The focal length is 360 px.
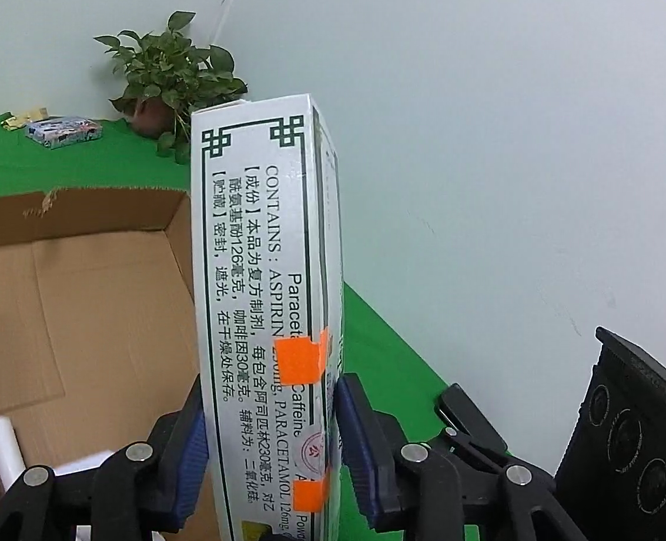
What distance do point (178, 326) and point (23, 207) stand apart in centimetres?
20.1

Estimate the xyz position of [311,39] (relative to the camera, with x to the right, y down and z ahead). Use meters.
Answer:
(-0.031, -0.547, 0.733)

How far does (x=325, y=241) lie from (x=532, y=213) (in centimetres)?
57.7

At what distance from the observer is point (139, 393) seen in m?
0.280

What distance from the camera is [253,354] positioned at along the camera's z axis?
99mm

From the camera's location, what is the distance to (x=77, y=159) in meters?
0.634

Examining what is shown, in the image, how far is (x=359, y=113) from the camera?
70.5cm

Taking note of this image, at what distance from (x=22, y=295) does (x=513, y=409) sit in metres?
0.766

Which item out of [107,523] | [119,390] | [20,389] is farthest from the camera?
[119,390]

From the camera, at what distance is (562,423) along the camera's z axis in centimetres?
53.8

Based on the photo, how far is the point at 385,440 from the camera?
85 millimetres

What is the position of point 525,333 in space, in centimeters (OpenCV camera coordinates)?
(34.9, 10.6, 58.1)

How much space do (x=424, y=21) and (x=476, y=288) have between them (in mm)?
530

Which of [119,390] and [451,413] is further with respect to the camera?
[451,413]

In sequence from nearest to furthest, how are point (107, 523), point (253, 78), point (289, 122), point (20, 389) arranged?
point (107, 523) → point (289, 122) → point (20, 389) → point (253, 78)

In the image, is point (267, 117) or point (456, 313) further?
point (456, 313)

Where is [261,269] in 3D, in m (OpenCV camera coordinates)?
(-0.019, 0.000, 0.098)

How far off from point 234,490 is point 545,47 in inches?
28.86

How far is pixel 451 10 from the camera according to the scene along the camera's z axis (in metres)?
0.553

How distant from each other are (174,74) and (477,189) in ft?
2.423

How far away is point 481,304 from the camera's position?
0.624 m

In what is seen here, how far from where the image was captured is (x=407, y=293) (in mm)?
703

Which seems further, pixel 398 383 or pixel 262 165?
pixel 398 383
